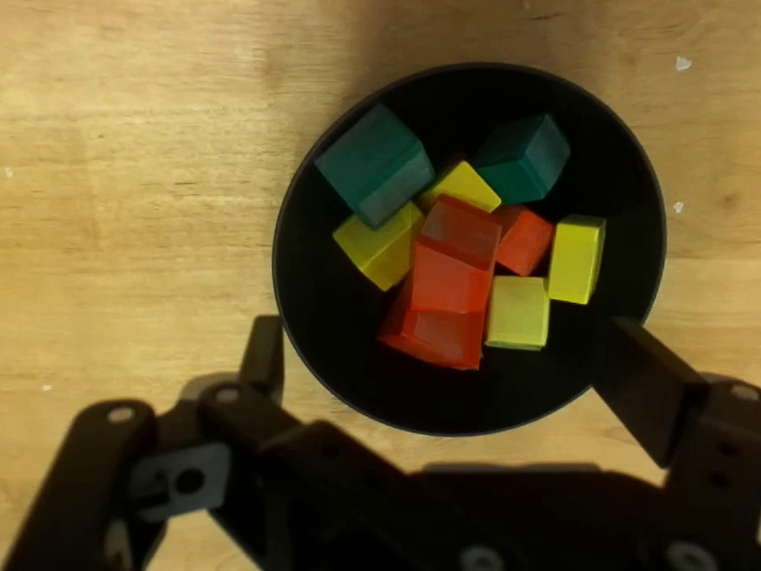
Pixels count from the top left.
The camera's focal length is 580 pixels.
1. Pick the nearer of the yellow-green block at x=519, y=300 and the green block at x=375, y=167.
a) the green block b) the yellow-green block
a) the green block
2. I'm about to grab the yellow-green block at x=519, y=300. How wide is it?
a) 2.9 centimeters b) 1.4 centimeters c) 6.0 centimeters d) 12.3 centimeters
a) 2.9 centimeters
